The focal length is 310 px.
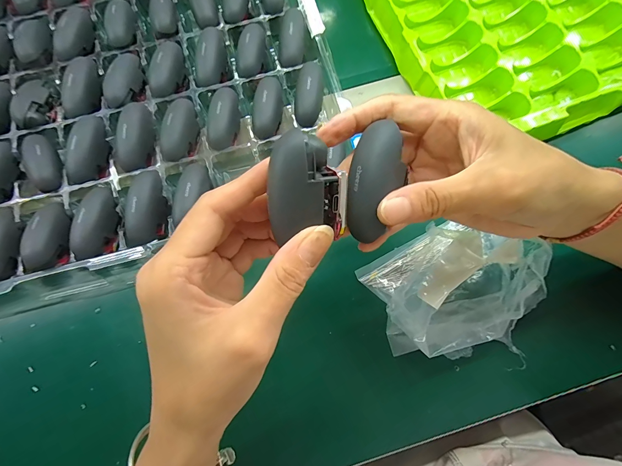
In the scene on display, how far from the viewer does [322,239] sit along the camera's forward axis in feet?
0.48

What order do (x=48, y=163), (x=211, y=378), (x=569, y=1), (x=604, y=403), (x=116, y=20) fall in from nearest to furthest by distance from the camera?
(x=211, y=378), (x=48, y=163), (x=116, y=20), (x=569, y=1), (x=604, y=403)

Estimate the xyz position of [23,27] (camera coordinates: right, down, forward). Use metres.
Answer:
(-0.285, -0.204, 0.305)

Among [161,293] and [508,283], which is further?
[508,283]

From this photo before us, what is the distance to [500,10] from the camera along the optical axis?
0.36 meters

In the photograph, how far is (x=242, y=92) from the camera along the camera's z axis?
30.0 centimetres

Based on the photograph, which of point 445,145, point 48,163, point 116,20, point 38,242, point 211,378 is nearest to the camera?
point 211,378

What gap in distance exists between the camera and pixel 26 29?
1.000 feet

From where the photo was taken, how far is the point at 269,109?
0.28 meters

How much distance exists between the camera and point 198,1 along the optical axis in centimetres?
31.2

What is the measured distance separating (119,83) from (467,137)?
314 millimetres

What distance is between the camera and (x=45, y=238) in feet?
0.83

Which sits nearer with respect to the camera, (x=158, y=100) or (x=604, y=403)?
(x=158, y=100)

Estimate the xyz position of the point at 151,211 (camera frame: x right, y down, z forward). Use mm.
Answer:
(-141, -19, 271)

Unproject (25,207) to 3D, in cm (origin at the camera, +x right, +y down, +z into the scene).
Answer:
(-25.9, -2.3, 27.7)

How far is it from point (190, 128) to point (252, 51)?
99 mm

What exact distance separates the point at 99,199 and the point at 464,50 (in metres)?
0.40

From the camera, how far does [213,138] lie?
11.10 inches

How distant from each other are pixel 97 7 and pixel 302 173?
1.188 feet

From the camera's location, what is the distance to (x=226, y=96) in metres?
0.29

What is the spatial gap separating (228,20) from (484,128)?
0.961ft

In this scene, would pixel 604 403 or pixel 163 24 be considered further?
pixel 604 403
